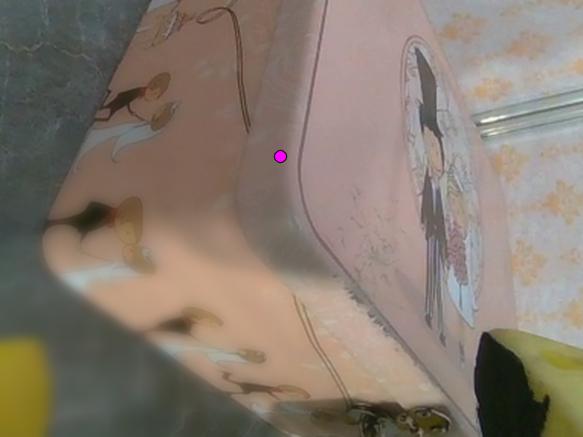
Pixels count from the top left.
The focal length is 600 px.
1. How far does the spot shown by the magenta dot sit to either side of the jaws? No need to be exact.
Right by 3 mm
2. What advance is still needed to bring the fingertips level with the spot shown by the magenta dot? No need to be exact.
47 mm
